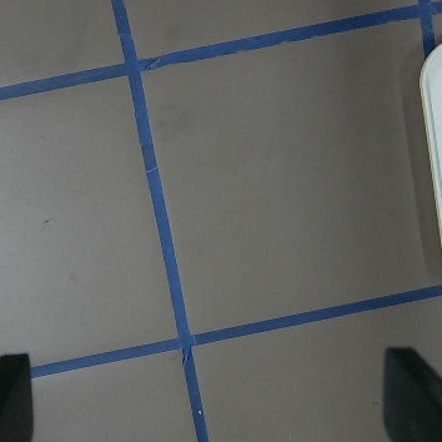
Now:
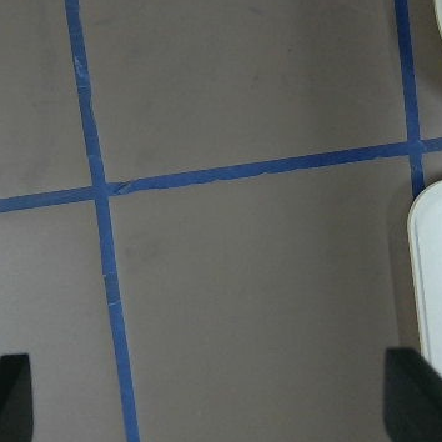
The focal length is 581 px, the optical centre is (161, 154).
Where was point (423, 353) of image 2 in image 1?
[437, 203]
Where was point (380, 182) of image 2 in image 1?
[393, 45]
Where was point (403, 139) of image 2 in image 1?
[414, 2]
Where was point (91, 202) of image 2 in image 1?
[125, 78]
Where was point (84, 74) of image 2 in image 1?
out of view
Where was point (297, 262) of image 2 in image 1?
[318, 124]
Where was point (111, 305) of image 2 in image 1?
[149, 172]
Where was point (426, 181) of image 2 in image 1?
[436, 41]
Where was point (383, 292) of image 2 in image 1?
[399, 148]
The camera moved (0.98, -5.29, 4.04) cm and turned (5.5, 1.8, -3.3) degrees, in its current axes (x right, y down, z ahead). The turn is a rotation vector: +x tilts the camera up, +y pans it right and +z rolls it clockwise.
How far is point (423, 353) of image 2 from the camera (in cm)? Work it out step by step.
Same point in image 1: (437, 203)
Lens distortion: small
With the camera's turn undone = (437, 203) rotated by (-5.5, -1.8, 3.3) degrees = (414, 274)
Shift in y = 274 - 353 = -79 px
Pixels from centre = 274 - 154 = 120 px
Depth = (focal length * move down - pixels from centre * move ahead) / shift = (581 * (-5.29) - 120 * 4.04) / (-79) = (-3073.49 - 484.8) / (-79) = -3558.29 / (-79) = 45.0 cm
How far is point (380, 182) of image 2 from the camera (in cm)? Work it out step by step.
Same point in image 1: (393, 45)
Lens distortion: small
With the camera's turn undone = (393, 45) rotated by (-5.5, -1.8, 3.3) degrees = (374, 115)
Shift in y = 115 - 182 = -67 px
Pixels from centre = 115 - 154 = -39 px
Depth = (focal length * move down - pixels from centre * move ahead) / shift = (581 * (-5.29) - (-39) * 4.04) / (-67) = (-3073.49 - (-157.56)) / (-67) = -2915.93 / (-67) = 43.5 cm
